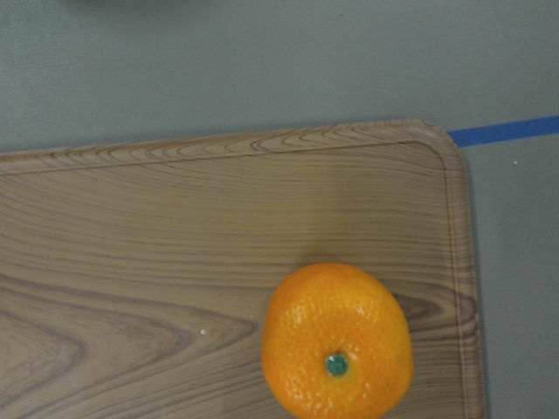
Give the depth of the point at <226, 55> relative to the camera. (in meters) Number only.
0.243
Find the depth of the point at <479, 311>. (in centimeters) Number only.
23.2
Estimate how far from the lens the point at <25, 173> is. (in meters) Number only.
0.230
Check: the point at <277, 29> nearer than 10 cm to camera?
no
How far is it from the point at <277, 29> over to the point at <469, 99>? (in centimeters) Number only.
12.1
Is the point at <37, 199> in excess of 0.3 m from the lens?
no
